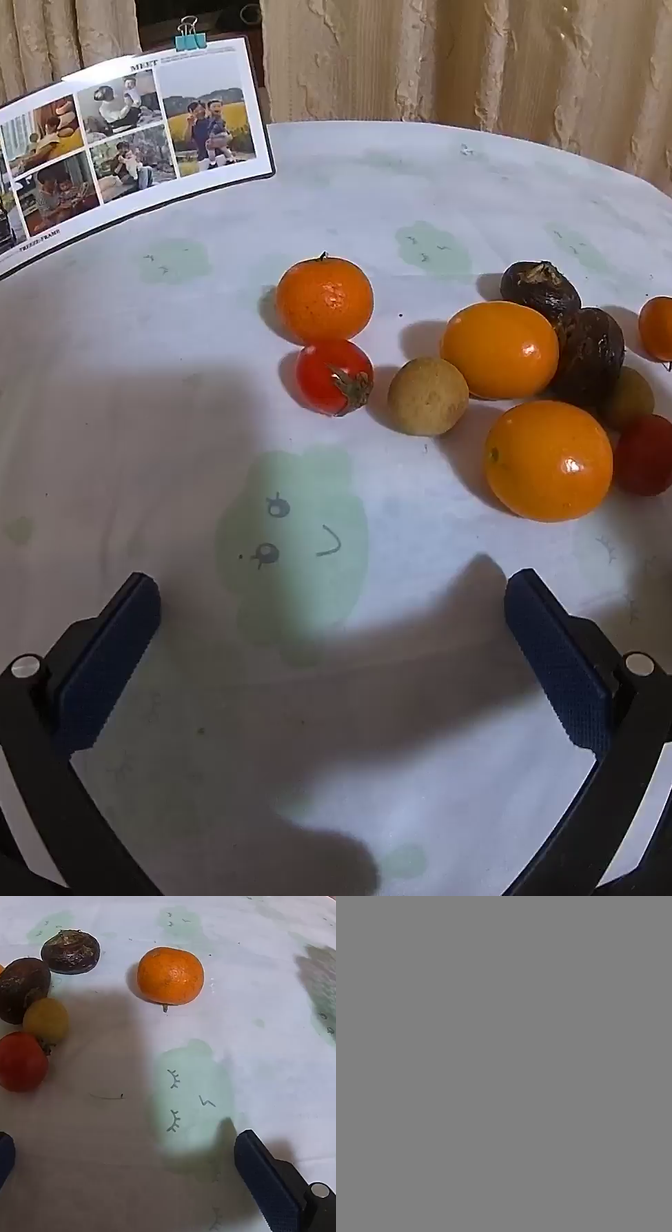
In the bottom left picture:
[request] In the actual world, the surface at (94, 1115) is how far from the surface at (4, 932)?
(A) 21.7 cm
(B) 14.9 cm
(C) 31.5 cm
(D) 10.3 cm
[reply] A
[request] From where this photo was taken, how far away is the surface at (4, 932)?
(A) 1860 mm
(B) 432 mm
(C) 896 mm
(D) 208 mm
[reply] D
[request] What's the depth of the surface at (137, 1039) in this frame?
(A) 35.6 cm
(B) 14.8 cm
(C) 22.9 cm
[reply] B
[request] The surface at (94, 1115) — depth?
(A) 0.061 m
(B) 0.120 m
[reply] B
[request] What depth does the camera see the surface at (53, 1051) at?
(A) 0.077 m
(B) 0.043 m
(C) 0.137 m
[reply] C
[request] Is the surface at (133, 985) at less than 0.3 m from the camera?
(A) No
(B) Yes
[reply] B
